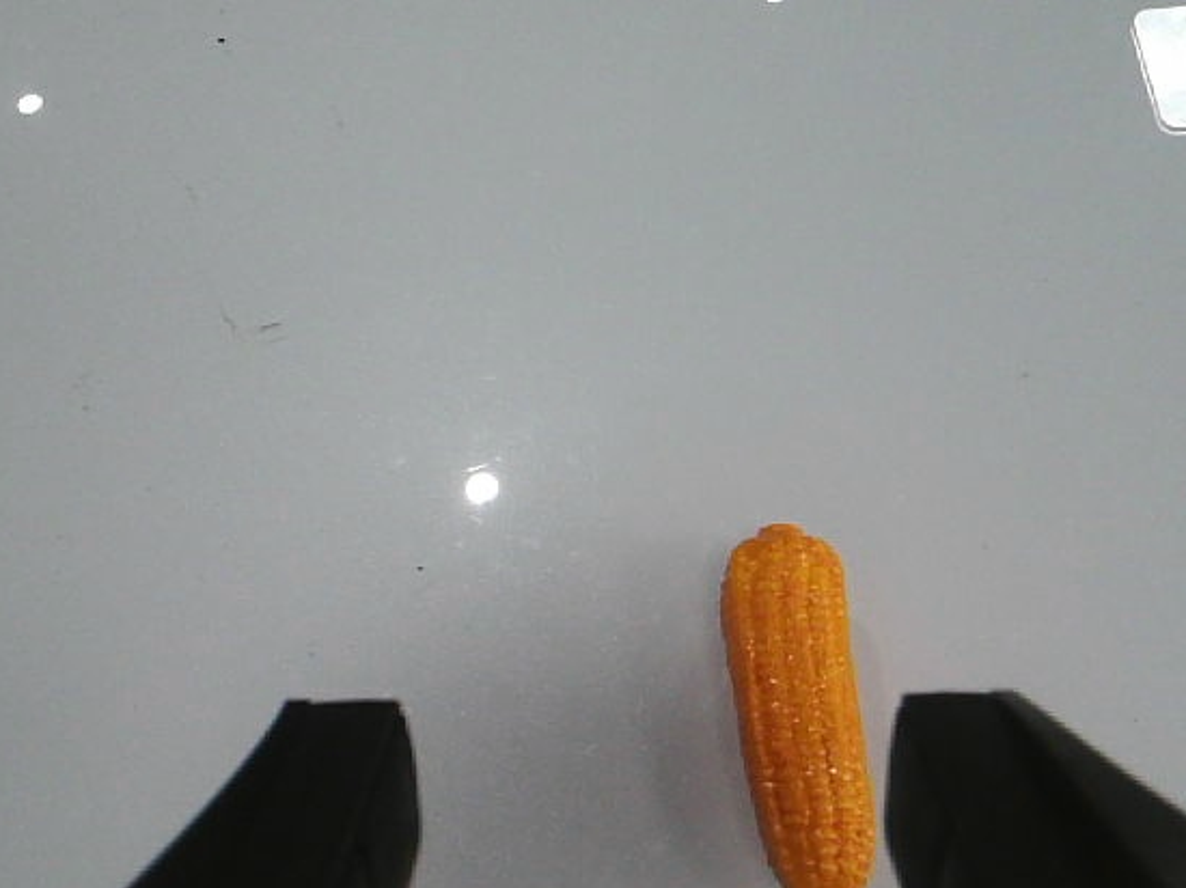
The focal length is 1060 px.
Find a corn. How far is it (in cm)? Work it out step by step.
Pixel: (785, 613)
Opposite edges: (739, 736), (861, 720)
Span in pixels = √((861 - 739)² + (736 - 720)²) = 123 px
Physical span ≈ 4.2 cm
Distance from the camera = focal length × physical span / span in pixels = 1060 × 4.2 / 123 = 36.2 cm
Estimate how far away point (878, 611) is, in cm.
41.6
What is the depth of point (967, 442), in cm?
44.6
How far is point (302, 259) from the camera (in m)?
0.540
